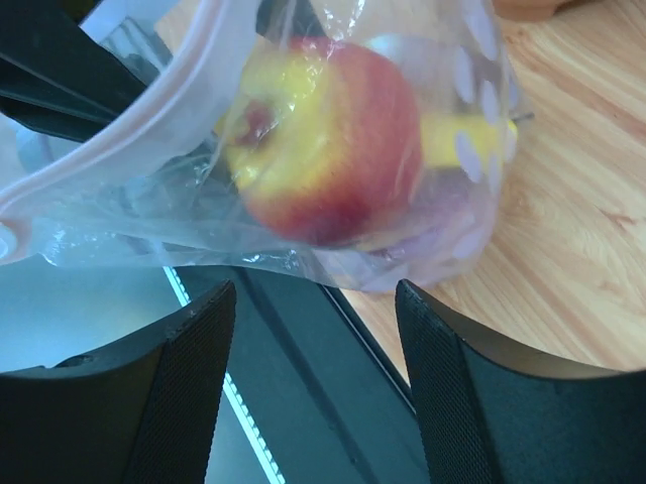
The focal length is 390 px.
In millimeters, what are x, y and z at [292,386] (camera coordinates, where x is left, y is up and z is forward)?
(23, -126, 336)

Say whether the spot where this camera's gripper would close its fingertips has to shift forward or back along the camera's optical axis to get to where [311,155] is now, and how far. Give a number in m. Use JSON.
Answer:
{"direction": "back", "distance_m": 0.035}

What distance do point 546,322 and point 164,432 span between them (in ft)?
0.940

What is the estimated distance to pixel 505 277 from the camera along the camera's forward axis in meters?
0.305

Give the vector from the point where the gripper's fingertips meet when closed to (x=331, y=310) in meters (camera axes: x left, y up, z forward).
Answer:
(-0.012, -0.041, 0.196)

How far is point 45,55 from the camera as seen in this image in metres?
0.084

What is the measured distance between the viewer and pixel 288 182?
0.118 meters

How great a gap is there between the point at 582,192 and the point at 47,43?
1.130 ft

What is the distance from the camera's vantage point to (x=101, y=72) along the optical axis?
93 mm

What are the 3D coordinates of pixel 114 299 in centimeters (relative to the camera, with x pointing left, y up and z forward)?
(23.1, -6.8, 44.0)

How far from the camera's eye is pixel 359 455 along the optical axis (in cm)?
30.1

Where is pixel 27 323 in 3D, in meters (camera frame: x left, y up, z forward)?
(0.362, -0.103, 0.480)

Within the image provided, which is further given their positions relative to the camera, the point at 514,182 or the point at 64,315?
the point at 64,315

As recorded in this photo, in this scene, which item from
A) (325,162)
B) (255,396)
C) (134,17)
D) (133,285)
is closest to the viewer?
(325,162)

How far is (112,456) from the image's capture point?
0.216ft

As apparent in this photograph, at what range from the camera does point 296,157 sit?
0.379ft

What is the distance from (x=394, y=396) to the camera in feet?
1.004

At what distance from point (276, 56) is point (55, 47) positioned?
0.184 ft

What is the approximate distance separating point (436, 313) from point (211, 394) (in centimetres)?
7.0

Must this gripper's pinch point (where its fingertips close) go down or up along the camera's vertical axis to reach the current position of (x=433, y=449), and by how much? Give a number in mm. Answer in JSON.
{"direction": "down", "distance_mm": 37}

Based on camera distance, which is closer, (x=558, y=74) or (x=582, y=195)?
(x=582, y=195)

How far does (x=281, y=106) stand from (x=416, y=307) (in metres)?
0.074

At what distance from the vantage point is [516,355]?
3.08 inches

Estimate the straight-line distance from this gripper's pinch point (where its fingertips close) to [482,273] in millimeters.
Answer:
209

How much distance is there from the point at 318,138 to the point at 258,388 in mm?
287

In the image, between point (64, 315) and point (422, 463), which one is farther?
point (64, 315)

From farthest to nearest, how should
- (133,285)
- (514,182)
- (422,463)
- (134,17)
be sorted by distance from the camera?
1. (134,17)
2. (133,285)
3. (514,182)
4. (422,463)
